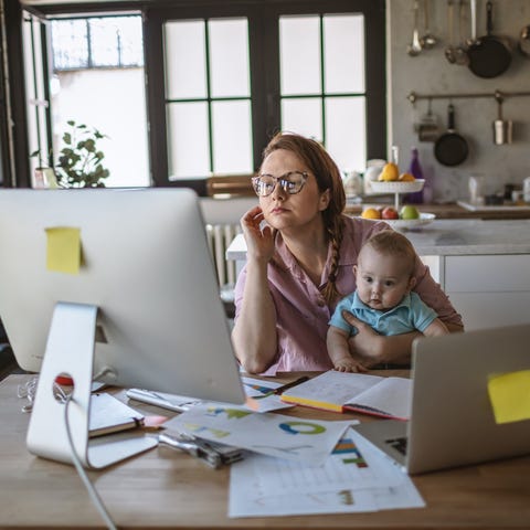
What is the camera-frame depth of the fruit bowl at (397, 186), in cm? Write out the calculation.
Edges: (371, 188), (424, 185)
Actual size across the line of sight ≈ 22.2 cm
Size in the image = √((424 - 371)² + (188 - 185)²) = 53 px
Focal length ≈ 770 px
Distance from the camera = focal length × actual size / size in the image = 770 × 22.2 / 53 = 322.5 cm
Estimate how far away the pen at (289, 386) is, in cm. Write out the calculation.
Edges: (273, 394), (307, 376)
Actual size across the line of sight ≈ 7.4 cm
Size in the image = √((307 - 273)² + (394 - 376)²) = 38 px
Distance from the camera = focal length × actual size / size in the image = 770 × 7.4 / 38 = 149.9 cm
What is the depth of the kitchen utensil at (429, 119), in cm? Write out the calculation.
Edges: (429, 100), (420, 141)
Actual size across the line of sight ≈ 25.5 cm
Size in the image = √((429 - 420)² + (141 - 100)²) = 42 px
Distance from the camera = focal length × actual size / size in the image = 770 × 25.5 / 42 = 467.5 cm
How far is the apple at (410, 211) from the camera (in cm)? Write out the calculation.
Edges: (399, 214), (419, 214)
Actual size across the line of sight ≈ 8.1 cm
Size in the image = 419 - 399 = 20 px
Distance from the camera = focal length × actual size / size in the image = 770 × 8.1 / 20 = 311.9 cm
